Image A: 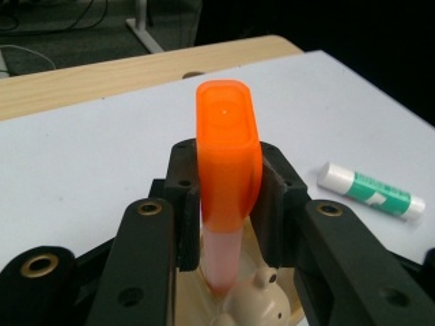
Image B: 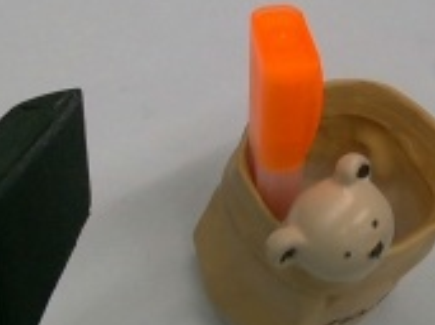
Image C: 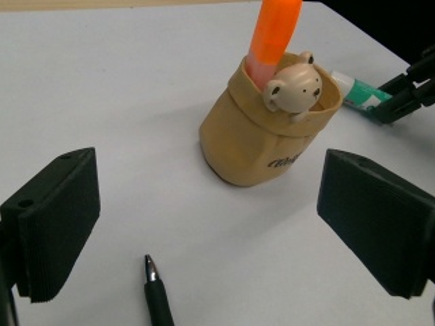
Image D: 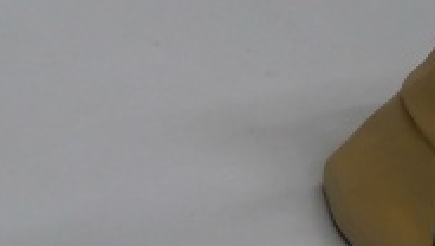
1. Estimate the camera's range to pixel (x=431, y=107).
18.8cm
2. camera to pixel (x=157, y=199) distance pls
21.3cm
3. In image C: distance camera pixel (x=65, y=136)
20.9cm
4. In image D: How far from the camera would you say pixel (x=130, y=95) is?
25.2cm
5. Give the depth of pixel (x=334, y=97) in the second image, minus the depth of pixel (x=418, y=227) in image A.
-10.5cm
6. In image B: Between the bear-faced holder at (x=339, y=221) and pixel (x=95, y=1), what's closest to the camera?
the bear-faced holder at (x=339, y=221)
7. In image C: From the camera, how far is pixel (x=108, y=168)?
20.4cm
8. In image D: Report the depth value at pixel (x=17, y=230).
18.4cm
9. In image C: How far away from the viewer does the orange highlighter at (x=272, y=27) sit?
16.3cm
